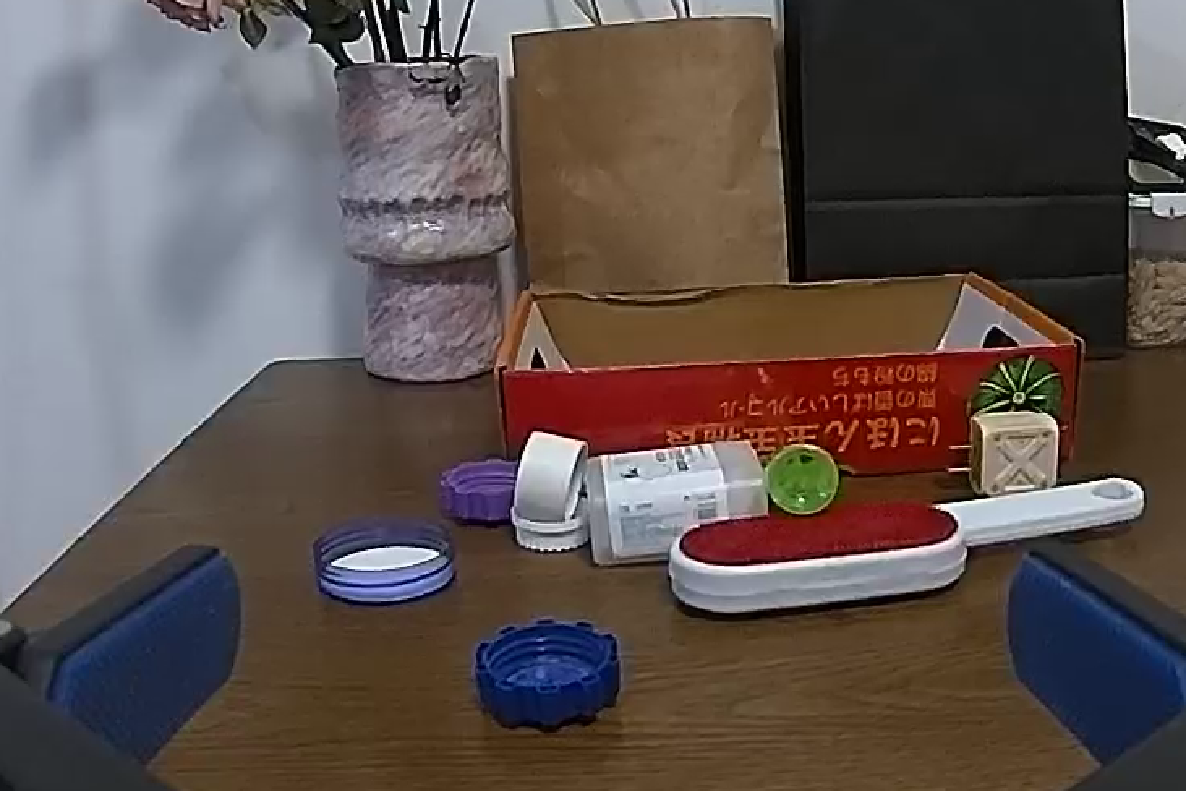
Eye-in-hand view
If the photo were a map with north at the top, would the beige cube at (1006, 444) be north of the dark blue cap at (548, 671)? yes
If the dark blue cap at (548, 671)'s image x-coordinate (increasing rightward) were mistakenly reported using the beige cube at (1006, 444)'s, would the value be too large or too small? too large
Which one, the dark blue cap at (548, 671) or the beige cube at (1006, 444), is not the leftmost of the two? the beige cube
